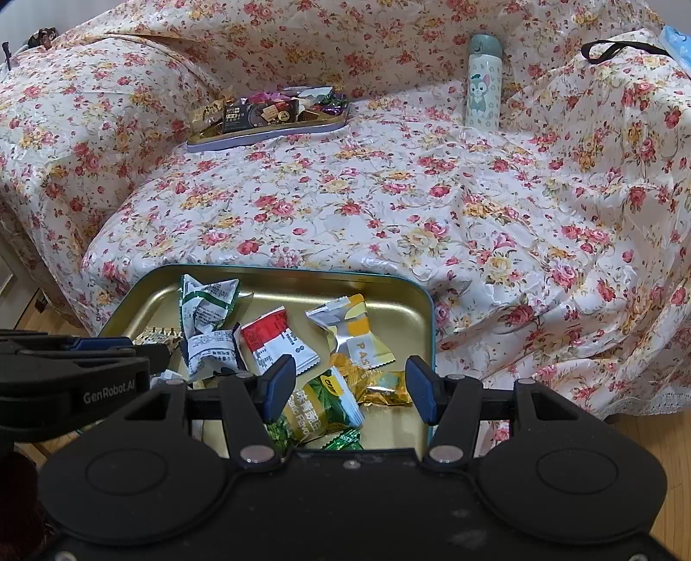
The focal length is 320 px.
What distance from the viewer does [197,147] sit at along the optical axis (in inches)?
20.18

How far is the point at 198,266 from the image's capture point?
0.314m

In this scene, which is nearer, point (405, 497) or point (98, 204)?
point (405, 497)

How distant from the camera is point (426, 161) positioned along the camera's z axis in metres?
0.428

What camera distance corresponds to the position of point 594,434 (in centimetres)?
4.8

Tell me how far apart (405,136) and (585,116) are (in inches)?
11.79

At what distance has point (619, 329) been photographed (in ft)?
0.780

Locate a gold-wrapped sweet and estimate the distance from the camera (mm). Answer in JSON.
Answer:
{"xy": [385, 386], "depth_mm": 235}

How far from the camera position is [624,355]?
0.246m

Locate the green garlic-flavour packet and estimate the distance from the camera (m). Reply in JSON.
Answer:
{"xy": [322, 401], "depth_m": 0.202}

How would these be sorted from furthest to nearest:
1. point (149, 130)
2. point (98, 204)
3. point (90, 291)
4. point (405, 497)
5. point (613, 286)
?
point (149, 130)
point (98, 204)
point (90, 291)
point (613, 286)
point (405, 497)

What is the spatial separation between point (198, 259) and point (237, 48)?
0.517 metres

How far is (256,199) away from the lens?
38.8 cm

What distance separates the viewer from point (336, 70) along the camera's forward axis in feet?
1.859

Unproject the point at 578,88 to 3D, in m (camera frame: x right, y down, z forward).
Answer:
(0.357, -0.308, 0.346)

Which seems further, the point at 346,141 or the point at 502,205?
the point at 346,141

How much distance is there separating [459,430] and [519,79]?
650 mm

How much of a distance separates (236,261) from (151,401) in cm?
26.0

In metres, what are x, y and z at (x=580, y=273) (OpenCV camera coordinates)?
(0.224, -0.009, 0.262)
